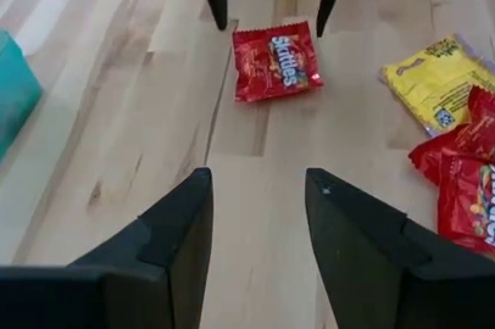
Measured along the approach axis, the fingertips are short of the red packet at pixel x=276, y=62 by 0.23m.
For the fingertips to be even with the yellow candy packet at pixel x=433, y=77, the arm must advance 0.19m.
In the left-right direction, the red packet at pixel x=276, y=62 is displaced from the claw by 0.03m to the right.
